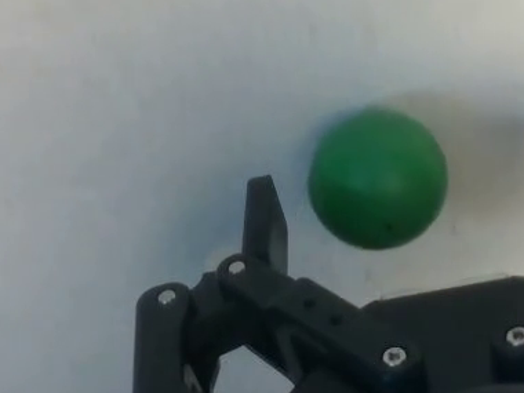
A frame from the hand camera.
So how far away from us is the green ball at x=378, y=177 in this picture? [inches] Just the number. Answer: 9.5
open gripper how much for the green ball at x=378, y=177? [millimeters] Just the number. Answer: 42
